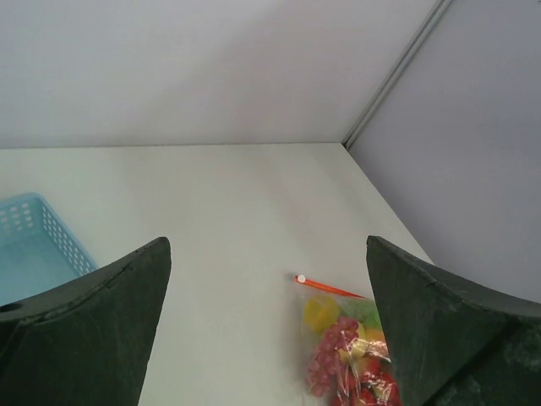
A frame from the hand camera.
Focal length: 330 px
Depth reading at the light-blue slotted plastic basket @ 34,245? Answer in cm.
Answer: Approximately 51.9 centimetres.
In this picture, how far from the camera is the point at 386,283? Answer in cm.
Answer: It's roughly 12.3 centimetres from the lens.
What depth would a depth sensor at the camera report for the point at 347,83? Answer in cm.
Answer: Estimated at 91.6 centimetres.
